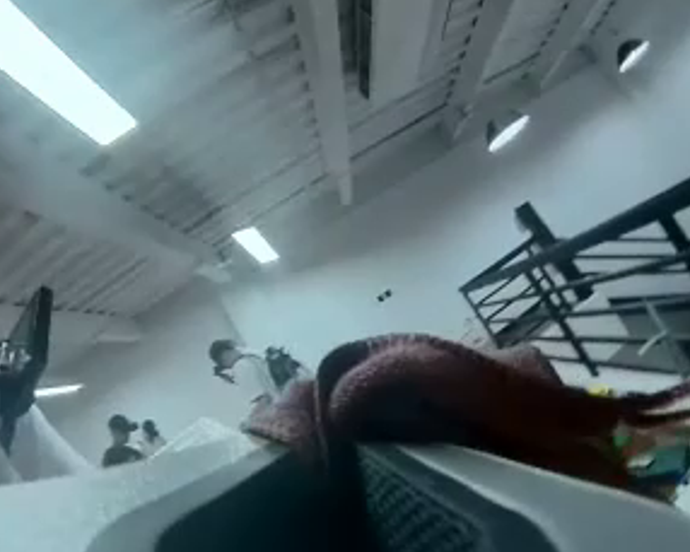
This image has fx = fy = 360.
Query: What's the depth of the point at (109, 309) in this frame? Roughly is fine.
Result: 161 inches.
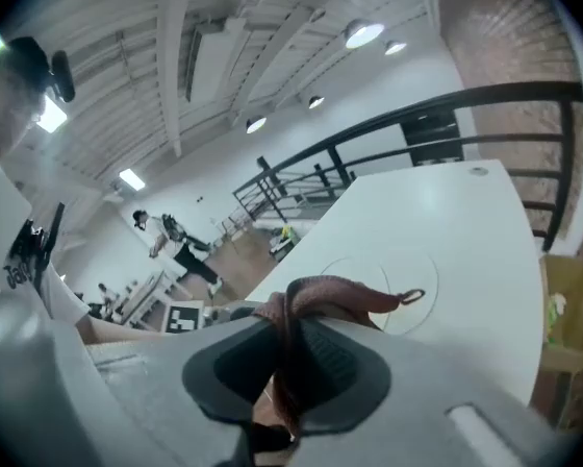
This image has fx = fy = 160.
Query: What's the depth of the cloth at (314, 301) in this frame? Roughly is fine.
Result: 4 inches.
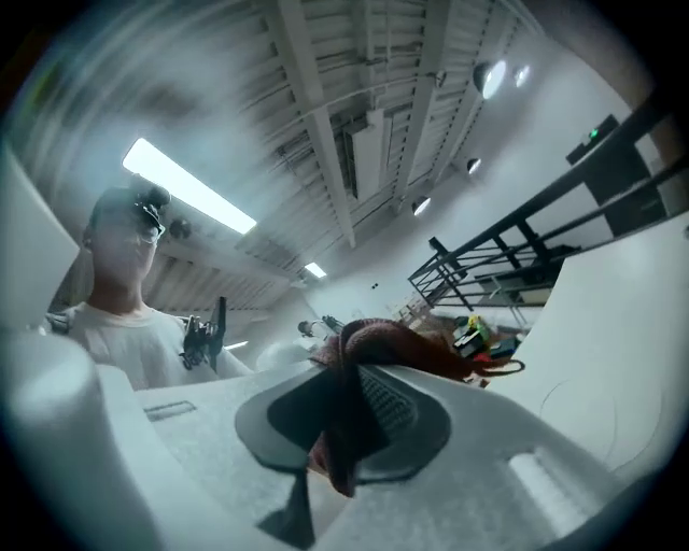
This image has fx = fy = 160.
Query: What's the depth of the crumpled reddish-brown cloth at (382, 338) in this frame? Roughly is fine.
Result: 4 inches.
